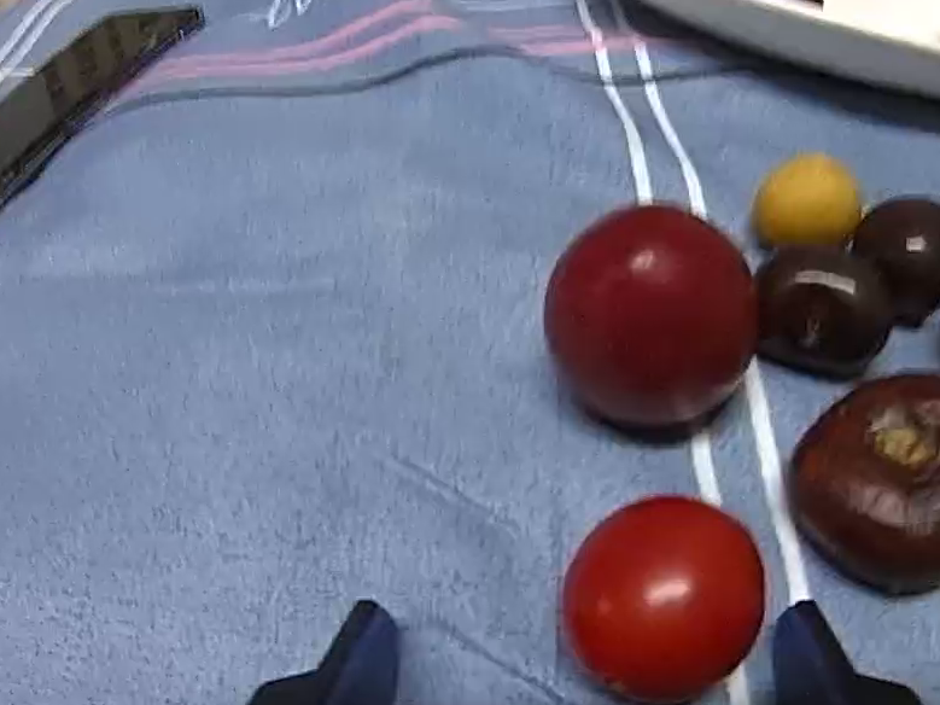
- From the camera's view, which side of the black phone @ (3, 153) should you push, right or left, to slide it away from the bright red tomato @ (666, 583)?
= right
- To spot the white oval plate @ (860, 44) near the end of an edge-to-edge sweep of the photo, should the sweep begin at the left or right edge?
= left
- In the camera view, does sliding the bright red tomato @ (666, 583) away from the black phone @ (3, 153) mean moving it right or left?
= right
- With only the camera's flash as light, would the bright red tomato @ (666, 583) receive more flash light than the black phone @ (3, 153)?
= yes
- Should someone behind the camera, looking the same way, grab the blue cloth @ (23, 496) with their left or right hand to avoid reaching across their body?
= left
